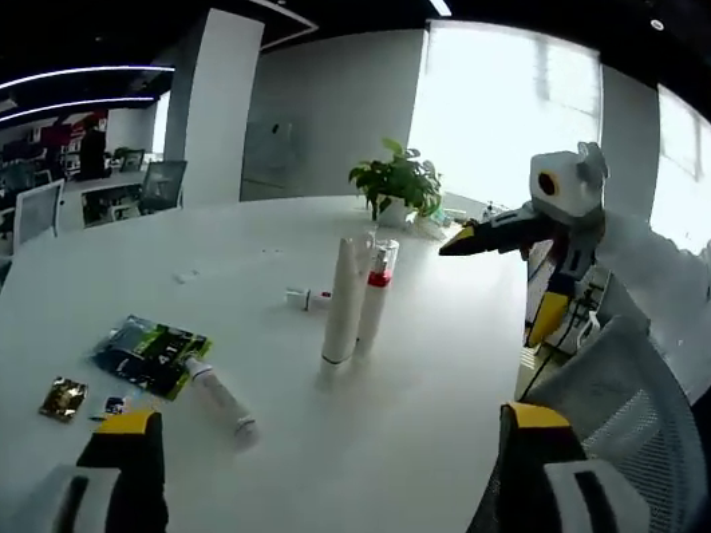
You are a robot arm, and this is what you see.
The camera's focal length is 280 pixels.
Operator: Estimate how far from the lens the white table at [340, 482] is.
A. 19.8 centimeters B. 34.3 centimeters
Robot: A
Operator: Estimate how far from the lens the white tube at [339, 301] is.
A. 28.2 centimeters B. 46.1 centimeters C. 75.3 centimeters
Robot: A
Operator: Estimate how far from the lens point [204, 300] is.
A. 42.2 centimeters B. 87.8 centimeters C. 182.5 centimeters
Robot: A
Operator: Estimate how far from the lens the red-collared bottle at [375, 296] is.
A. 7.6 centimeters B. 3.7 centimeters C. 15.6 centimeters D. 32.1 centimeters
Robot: D
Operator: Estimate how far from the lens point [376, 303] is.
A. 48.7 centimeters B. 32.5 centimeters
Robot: B
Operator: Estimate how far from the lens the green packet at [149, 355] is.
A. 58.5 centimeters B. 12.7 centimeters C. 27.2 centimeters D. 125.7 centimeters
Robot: C
